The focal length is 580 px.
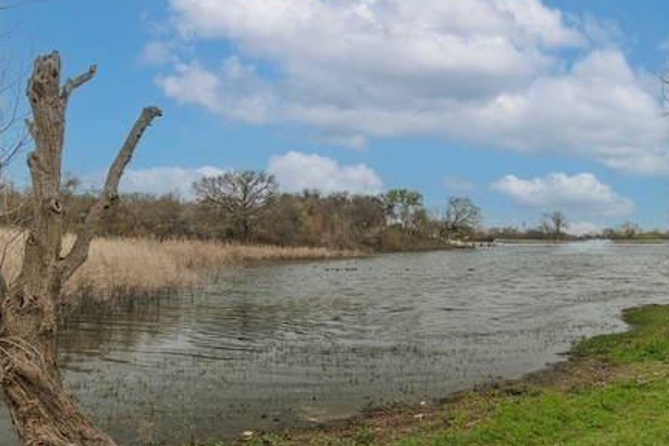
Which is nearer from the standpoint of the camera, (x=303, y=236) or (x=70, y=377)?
(x=70, y=377)

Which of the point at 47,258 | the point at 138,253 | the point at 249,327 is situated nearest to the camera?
the point at 47,258

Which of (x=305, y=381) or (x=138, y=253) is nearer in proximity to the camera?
(x=305, y=381)

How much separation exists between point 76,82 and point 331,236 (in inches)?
2597

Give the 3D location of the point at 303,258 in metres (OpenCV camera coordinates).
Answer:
(-3.15, 3.75, 59.65)

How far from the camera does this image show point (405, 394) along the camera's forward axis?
1013cm

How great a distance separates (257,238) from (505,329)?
51616 mm

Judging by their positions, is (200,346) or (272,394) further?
(200,346)

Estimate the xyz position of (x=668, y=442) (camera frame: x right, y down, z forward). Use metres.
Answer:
(3.42, 2.25, 5.70)

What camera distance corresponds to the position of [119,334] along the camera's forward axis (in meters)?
16.1

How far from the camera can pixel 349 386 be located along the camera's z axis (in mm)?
10782

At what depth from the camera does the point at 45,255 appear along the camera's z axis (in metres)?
6.29

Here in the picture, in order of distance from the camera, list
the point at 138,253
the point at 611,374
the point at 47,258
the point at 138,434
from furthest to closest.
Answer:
the point at 138,253 → the point at 611,374 → the point at 138,434 → the point at 47,258

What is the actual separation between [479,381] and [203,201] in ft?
195

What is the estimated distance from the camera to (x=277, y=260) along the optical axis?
54985mm

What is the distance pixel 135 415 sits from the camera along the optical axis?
9183mm

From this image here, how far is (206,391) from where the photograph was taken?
1053 centimetres

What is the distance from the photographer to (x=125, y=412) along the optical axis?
9347 millimetres

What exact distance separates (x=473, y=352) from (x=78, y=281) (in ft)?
40.8

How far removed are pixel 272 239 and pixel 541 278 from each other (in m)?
37.2

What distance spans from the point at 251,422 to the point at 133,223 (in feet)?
164

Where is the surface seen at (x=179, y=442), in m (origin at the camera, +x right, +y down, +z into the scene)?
(-2.13, 3.04, 7.96)

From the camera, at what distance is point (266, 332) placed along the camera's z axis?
16.7m
